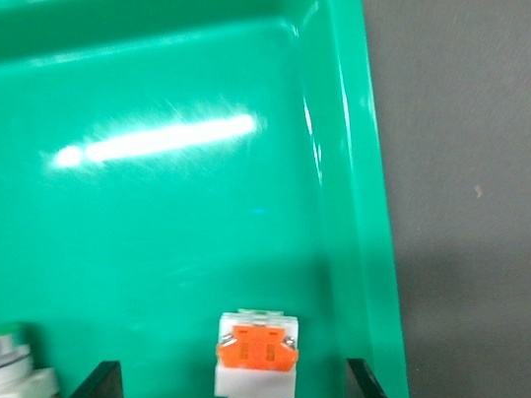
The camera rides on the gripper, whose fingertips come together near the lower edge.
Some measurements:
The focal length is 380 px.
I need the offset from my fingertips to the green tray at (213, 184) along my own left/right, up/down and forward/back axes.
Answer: Left 1.3 centimetres, up 8.8 centimetres and forward 3.7 centimetres
